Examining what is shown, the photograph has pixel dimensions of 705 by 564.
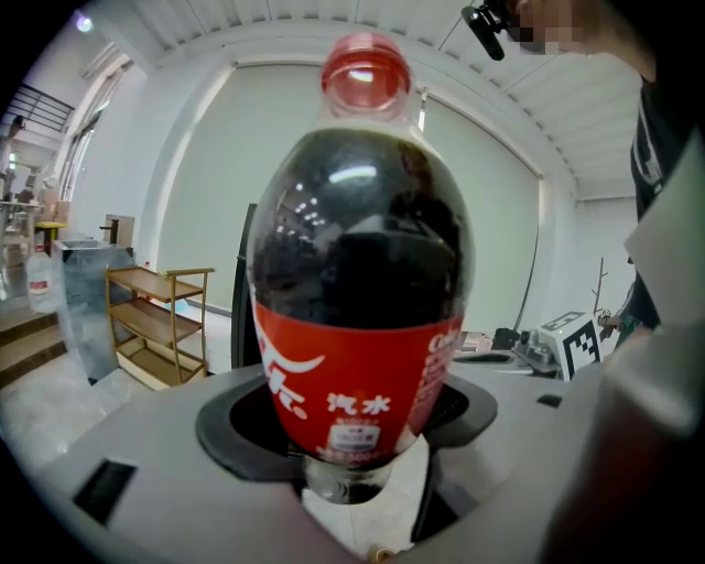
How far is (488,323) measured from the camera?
1.427 m

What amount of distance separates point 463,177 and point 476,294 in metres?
1.038

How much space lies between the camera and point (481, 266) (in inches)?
50.45

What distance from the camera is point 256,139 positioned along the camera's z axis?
891 millimetres

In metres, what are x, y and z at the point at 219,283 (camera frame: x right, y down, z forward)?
(-0.965, 0.025, 1.020)

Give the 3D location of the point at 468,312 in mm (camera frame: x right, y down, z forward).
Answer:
(1061, 295, 1329)

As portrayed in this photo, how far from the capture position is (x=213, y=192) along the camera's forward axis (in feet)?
2.937

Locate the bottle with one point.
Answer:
(359,274)

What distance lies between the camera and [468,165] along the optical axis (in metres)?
1.118

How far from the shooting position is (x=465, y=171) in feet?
3.667

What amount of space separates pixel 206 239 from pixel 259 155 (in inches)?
27.73

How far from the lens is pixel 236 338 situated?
0.319 metres

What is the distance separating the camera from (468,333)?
138.5 cm

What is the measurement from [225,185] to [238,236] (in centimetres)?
39.0
